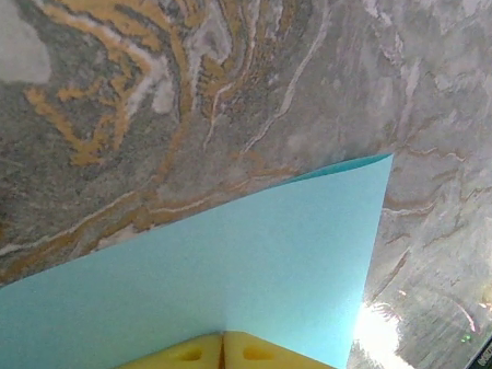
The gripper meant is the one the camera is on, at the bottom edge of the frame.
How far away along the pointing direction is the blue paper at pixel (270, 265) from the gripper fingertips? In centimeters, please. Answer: 0.9 centimetres
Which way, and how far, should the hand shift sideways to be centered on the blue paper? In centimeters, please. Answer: right 1.1 centimetres
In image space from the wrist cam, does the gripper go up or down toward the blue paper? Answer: up
